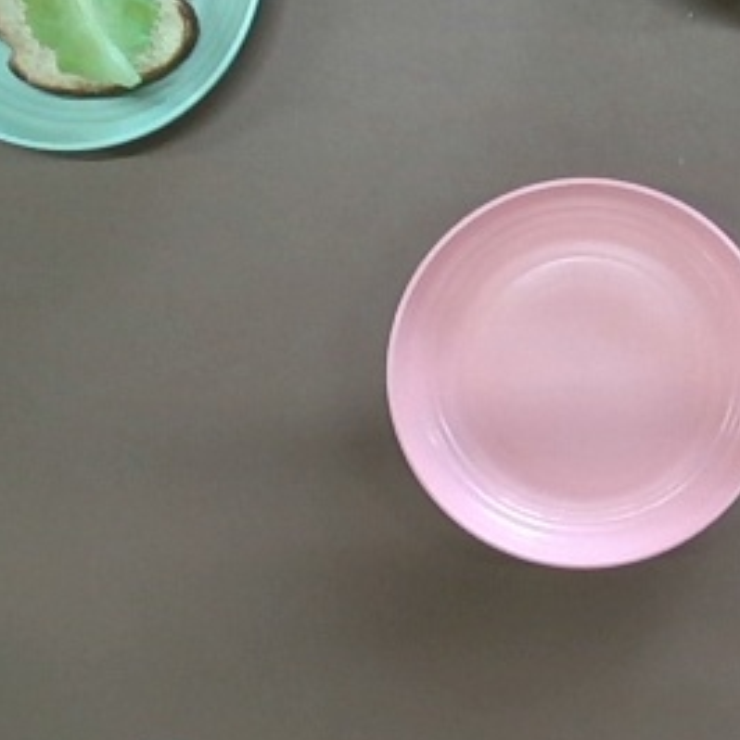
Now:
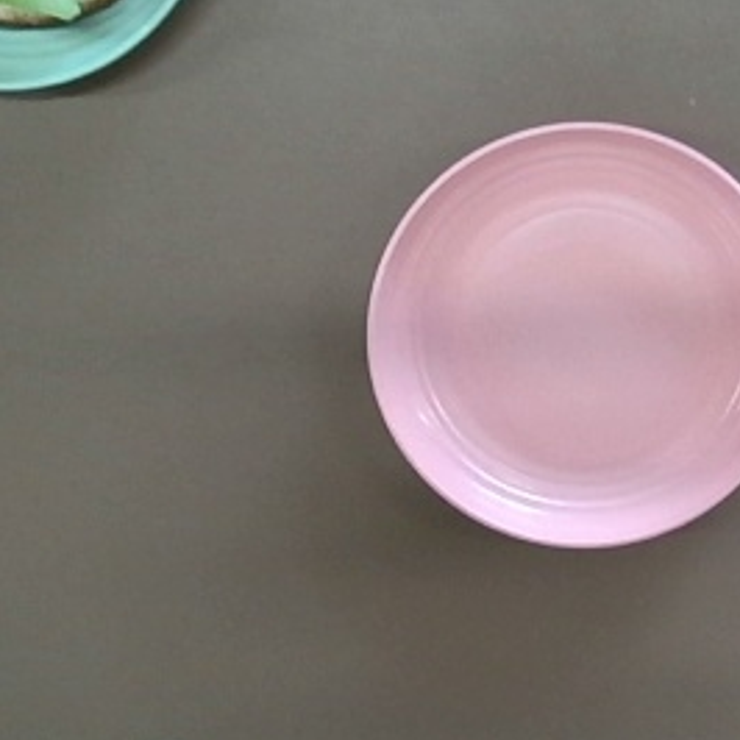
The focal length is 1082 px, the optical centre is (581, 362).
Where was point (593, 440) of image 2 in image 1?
[593, 469]
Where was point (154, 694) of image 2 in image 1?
[181, 711]
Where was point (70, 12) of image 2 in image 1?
[133, 81]
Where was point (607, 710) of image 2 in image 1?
[607, 728]
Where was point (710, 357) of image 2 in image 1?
[699, 392]
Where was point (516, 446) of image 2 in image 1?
[521, 475]
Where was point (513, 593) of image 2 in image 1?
[518, 615]
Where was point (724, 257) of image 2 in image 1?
[711, 299]
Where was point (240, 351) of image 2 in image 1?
[270, 387]
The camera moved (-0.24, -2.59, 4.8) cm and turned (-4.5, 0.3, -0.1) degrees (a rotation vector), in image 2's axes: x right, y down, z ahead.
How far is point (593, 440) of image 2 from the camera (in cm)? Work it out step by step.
In image 1: (593, 469)
Lens distortion: small
Corrected for the turn = (593, 469) rotated by (4.5, -0.3, 0.1) degrees = (587, 384)
Shift in y = 384 - 440 = -56 px
Pixels from centre = 384 - 362 = 22 px
Depth = (focal length × move down - pixels from centre × move ahead) / shift = (1082 × (-2.59) - 22 × 4.8) / (-56) = (-2802.38 - 105.6) / (-56) = -2907.98 / (-56) = 51.9 cm
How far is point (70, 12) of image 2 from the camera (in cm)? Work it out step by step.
In image 1: (133, 81)
Lens distortion: small
Corrected for the turn = (133, 81) rotated by (4.5, -0.3, 0.1) degrees = (116, -13)
Shift in x = 116 - 70 = 46 px
Pixels from centre = 116 - 581 = -465 px
Depth = (focal length × move right - pixels from centre × move ahead) / shift = (1082 × (-0.24) - (-465) × 4.8) / 46 = (-259.68 - (-2232)) / 46 = 1972.32 / 46 = 42.9 cm
